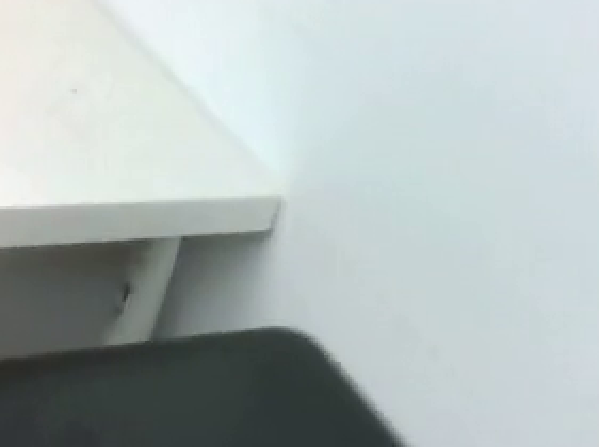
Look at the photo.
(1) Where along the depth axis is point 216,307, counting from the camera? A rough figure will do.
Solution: Approximately 96 cm
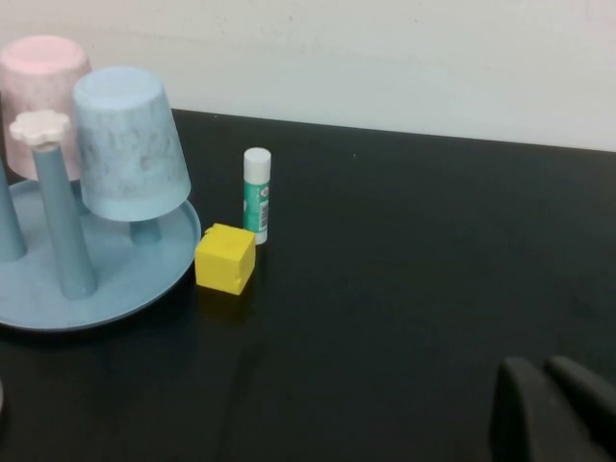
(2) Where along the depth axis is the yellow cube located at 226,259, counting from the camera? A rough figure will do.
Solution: Approximately 35 cm
